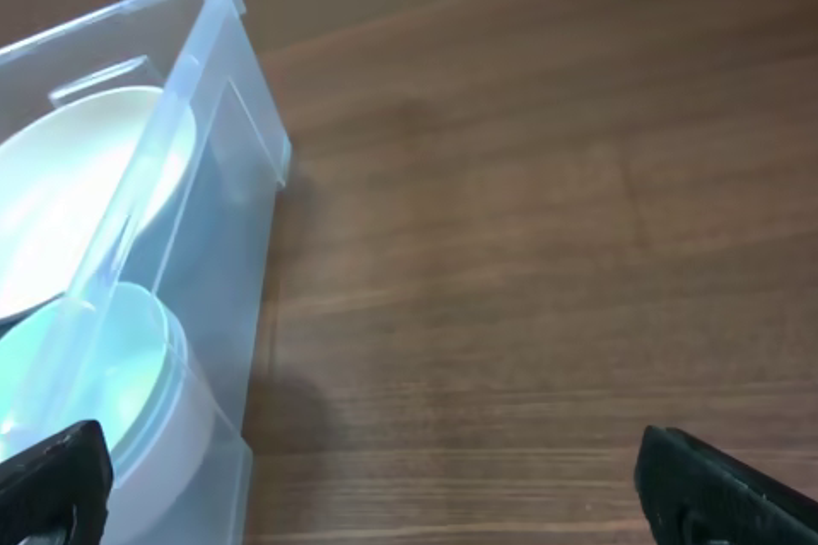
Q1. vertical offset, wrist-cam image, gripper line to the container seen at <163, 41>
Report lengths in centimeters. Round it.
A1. Up 4 cm

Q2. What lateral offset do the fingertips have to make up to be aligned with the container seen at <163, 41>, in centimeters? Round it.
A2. Left 16 cm

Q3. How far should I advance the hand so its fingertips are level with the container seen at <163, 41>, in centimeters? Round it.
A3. Approximately 35 cm

